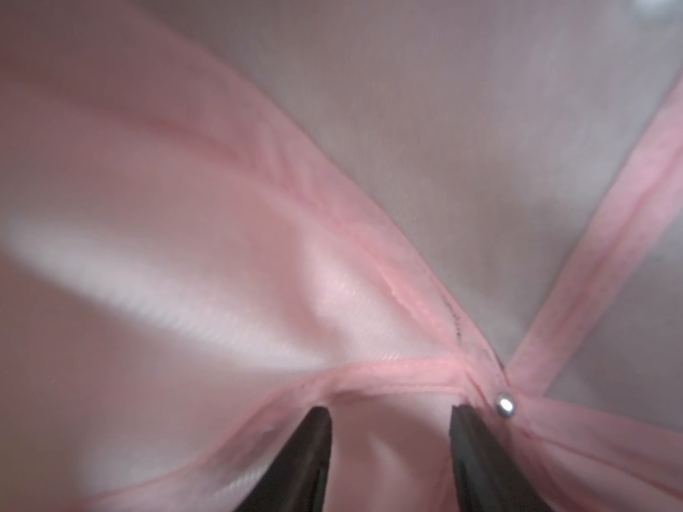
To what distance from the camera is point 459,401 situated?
11.8 centimetres

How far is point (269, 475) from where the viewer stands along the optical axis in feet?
0.237

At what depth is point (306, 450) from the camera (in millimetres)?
81

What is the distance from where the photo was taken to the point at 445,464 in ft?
0.373

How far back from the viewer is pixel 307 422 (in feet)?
0.289

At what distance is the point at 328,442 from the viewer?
3.81 inches

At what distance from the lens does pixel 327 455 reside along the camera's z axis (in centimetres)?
9.6

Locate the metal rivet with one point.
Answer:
(505,404)
